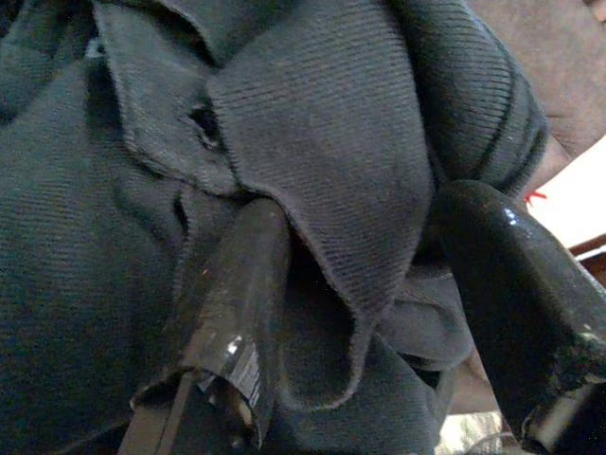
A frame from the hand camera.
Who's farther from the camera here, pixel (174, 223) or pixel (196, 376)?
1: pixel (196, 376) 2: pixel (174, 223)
2
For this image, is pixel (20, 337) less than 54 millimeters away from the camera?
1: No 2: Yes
1
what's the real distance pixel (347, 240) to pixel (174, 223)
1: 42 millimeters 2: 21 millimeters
1
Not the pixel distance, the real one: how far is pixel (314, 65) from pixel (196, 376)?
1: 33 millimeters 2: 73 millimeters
2
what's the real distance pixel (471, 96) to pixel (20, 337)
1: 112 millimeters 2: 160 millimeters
1
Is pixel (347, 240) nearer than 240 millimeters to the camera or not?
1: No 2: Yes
2
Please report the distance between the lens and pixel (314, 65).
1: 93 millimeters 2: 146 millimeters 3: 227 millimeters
1
